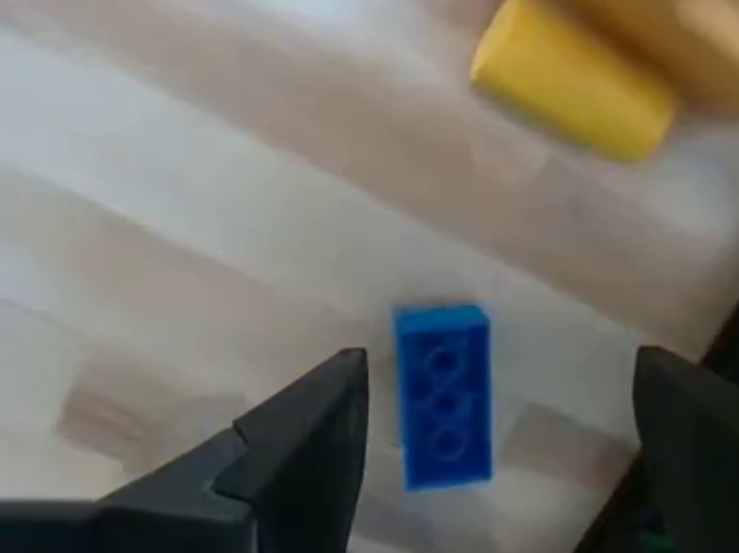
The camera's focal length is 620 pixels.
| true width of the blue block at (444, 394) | 3 centimetres |
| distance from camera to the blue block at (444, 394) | 22 centimetres |
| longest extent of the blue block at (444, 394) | 7 centimetres |
